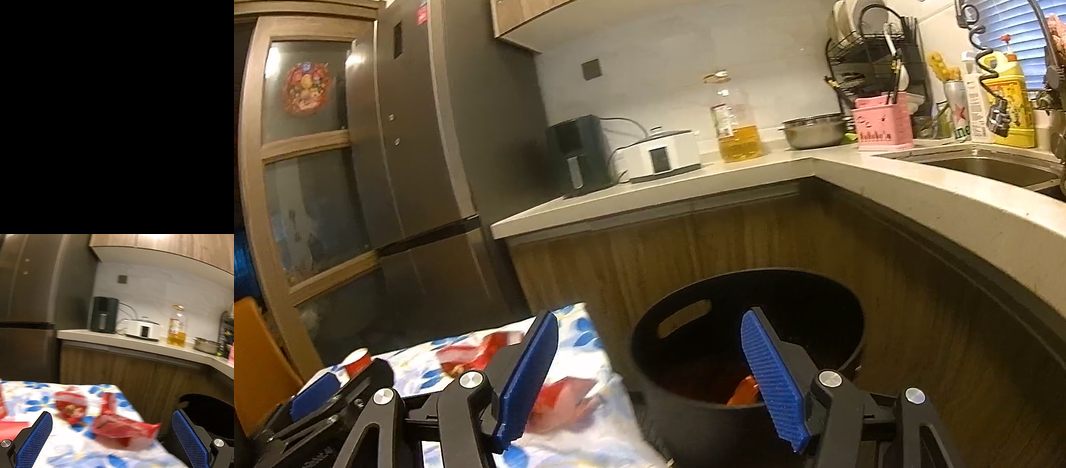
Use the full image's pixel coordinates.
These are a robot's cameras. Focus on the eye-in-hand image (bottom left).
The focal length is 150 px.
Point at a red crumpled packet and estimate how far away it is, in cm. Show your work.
Pixel: (71, 408)
Endpoints: (65, 390), (79, 422)
Apparent size = √((79 - 65)² + (422 - 390)²) = 35 px
Physical size ≈ 7.5 cm
Distance from the camera = focal length · physical size / apparent size = 150 · 7.5 / 35 = 32.1 cm
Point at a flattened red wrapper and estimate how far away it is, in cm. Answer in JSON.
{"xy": [124, 430], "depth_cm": 26.3}
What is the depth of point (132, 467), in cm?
22.2
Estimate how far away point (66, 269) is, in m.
0.76
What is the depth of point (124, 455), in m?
0.25
